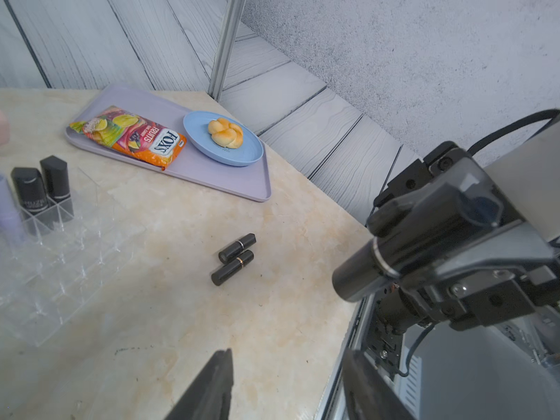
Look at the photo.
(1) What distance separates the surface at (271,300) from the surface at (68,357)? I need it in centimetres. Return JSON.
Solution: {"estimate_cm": 23.8}
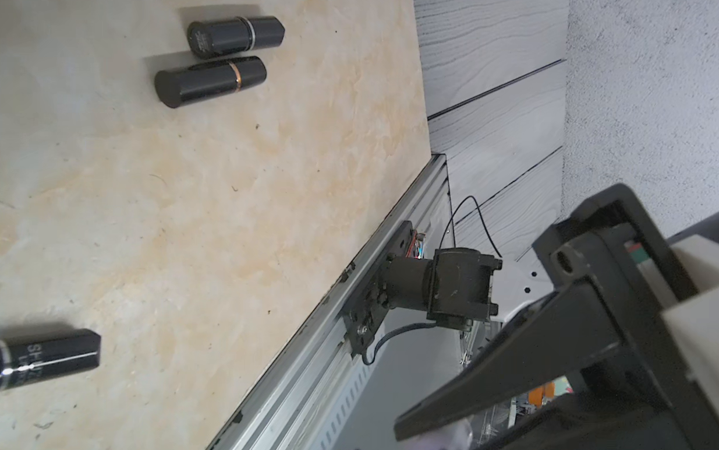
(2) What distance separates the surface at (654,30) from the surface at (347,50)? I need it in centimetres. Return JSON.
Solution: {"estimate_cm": 48.3}
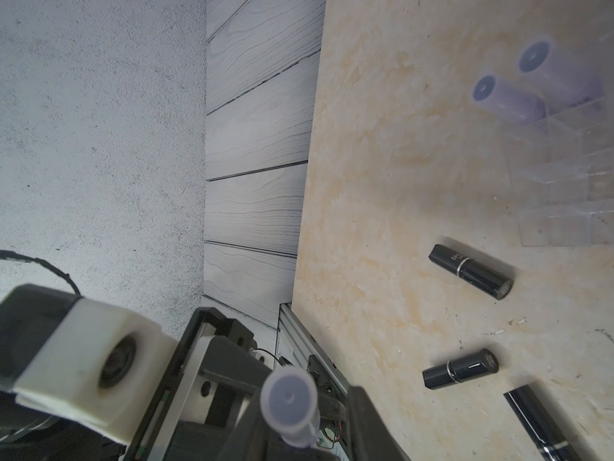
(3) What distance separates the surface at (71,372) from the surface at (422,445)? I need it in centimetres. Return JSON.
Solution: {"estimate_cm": 35.5}
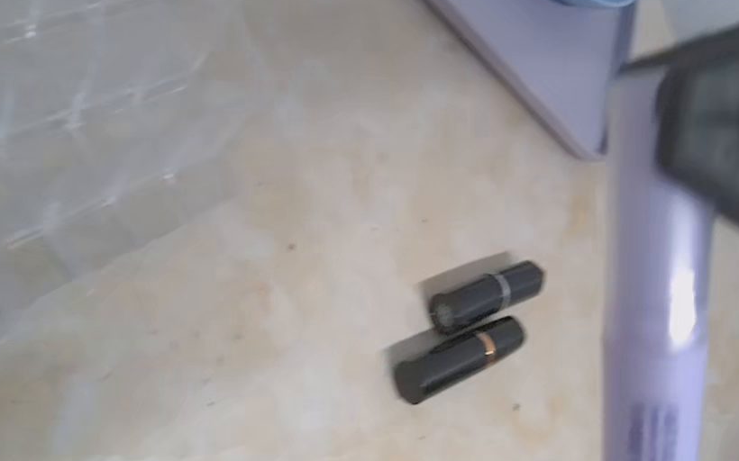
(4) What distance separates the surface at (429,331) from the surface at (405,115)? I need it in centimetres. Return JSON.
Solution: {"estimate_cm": 10.6}
